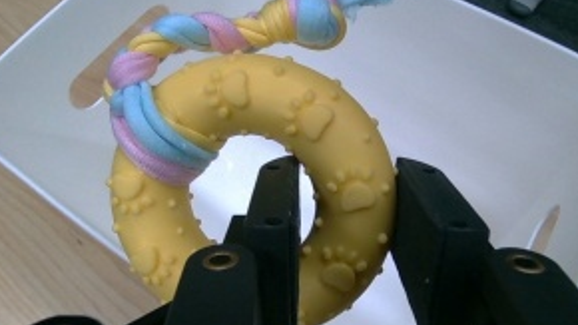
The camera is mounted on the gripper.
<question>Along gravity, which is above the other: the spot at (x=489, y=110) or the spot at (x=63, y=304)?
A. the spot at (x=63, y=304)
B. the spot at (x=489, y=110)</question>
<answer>B. the spot at (x=489, y=110)</answer>
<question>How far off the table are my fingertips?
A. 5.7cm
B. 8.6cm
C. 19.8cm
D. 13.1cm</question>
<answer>C. 19.8cm</answer>
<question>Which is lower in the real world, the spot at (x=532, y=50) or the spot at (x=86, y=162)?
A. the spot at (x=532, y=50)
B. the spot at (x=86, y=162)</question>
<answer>B. the spot at (x=86, y=162)</answer>
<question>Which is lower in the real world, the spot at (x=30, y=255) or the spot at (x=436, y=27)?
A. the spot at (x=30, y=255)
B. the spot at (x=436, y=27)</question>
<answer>A. the spot at (x=30, y=255)</answer>
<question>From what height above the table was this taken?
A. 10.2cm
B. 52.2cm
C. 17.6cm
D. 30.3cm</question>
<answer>D. 30.3cm</answer>
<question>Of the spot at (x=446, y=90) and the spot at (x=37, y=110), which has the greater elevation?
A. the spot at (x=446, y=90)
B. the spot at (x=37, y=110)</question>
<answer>B. the spot at (x=37, y=110)</answer>
